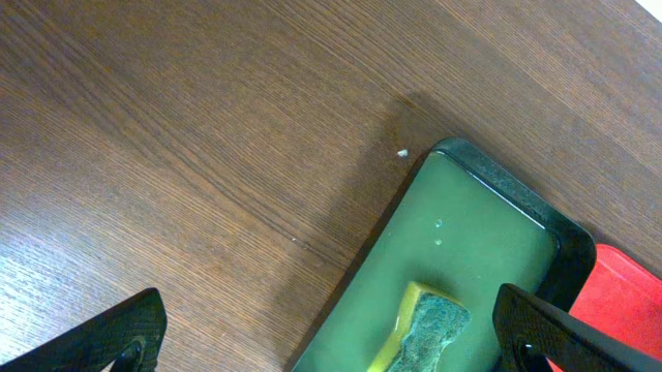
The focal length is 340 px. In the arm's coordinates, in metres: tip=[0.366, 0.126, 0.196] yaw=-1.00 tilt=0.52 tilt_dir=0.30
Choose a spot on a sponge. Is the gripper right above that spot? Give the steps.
Sponge: pixel (432, 319)
Where the gripper would land: (294, 235)
Offset right in the picture ≈ 0.119 m
Offset up in the picture ≈ -0.072 m
Picture right, in the arm's axes = (cos(yaw), sin(yaw)) = (cos(-1.00), sin(-1.00)) = (0.540, -0.841)
Picture up, in the arm's axes = (-sin(yaw), cos(yaw)) = (0.841, 0.540)
Move = offset right × picture right + offset up × picture up = 0.119 × (0.540, -0.841) + (-0.072) × (0.841, 0.540) = (0.004, -0.139) m
Goal = tip + move = (0.366, 0.126) + (0.004, -0.139) = (0.370, -0.013) m
Length of the move = √(0.004² + (-0.139)²) = 0.139 m
Lined up (within 0.02 m)? 0.139 ≥ 0.02, so no
